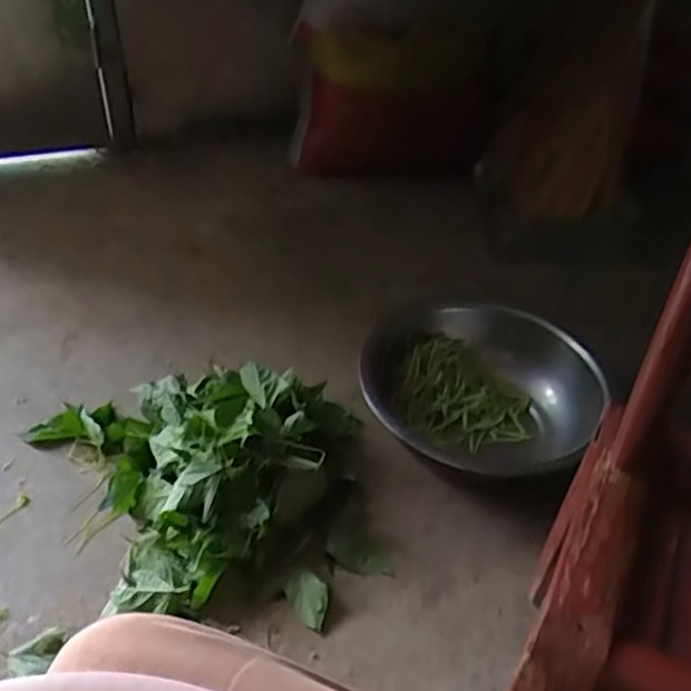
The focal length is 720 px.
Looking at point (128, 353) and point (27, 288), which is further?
point (27, 288)

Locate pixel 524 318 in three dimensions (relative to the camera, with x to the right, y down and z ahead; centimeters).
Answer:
(26.7, -4.1, 106.8)

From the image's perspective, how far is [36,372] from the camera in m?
1.081

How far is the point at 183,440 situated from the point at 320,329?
0.523 m

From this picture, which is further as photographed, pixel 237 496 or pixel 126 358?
pixel 126 358

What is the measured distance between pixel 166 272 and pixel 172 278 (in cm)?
1.5

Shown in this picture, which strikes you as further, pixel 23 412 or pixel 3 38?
pixel 3 38

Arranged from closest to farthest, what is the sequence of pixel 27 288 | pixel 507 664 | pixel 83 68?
pixel 507 664 < pixel 27 288 < pixel 83 68

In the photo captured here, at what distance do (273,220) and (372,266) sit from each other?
8.73 inches

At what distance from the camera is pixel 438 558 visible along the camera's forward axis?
85.3cm

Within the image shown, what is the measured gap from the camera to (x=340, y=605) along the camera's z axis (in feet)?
2.625

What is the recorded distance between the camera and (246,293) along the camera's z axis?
4.449 feet

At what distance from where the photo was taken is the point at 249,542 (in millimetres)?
809

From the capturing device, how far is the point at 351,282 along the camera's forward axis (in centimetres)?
127.3

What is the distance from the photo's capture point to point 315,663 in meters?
0.761

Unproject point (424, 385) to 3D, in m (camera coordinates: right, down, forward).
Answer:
(0.115, 0.058, 1.045)

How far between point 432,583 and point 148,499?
1.174 ft

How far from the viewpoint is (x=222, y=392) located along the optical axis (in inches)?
37.84

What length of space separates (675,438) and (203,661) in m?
0.428

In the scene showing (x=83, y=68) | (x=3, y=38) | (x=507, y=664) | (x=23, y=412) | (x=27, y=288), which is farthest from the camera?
(x=83, y=68)

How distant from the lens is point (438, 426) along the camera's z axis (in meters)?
1.022

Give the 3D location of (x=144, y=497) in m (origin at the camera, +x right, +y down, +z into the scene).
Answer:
(-0.248, 0.188, 0.884)

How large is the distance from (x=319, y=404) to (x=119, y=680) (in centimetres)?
65.5
